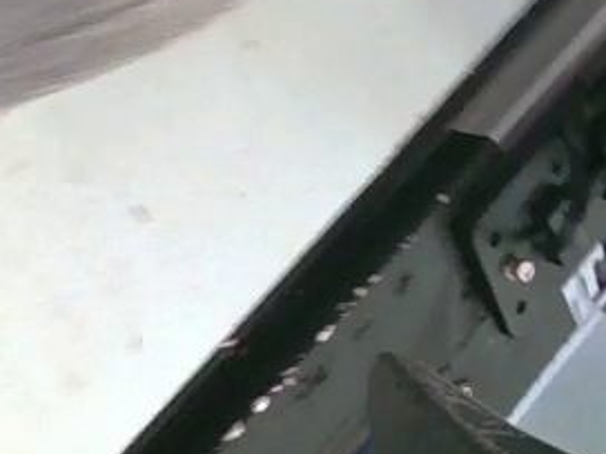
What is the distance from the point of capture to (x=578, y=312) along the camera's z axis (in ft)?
1.45

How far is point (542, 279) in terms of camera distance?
40.5cm

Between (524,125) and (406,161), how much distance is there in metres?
0.06

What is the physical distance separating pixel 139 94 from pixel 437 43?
4.76 inches

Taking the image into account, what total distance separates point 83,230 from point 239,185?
0.06 metres

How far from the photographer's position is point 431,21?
330 mm

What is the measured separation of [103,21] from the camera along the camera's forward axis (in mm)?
243

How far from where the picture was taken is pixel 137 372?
0.28 meters

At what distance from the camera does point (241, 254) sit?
0.30m

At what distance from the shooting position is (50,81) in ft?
0.78

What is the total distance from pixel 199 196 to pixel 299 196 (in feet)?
0.14

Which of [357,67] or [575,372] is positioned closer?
[357,67]

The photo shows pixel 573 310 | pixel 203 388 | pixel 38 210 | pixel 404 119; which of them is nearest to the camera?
pixel 38 210

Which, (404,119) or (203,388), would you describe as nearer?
(203,388)

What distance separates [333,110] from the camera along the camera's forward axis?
310 millimetres

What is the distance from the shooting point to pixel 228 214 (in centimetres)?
29.1

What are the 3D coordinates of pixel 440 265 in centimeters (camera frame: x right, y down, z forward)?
(4.9, 1.5, 36.6)

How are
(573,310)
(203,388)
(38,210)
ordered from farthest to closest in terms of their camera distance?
(573,310)
(203,388)
(38,210)

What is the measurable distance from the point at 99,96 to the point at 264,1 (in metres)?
0.06

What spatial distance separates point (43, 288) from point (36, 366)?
0.075ft

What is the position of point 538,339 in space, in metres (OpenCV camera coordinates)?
(0.098, 0.048, 0.423)

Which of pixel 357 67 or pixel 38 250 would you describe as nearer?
pixel 38 250

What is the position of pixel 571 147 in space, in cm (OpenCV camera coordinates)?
(10.1, -3.0, 38.8)
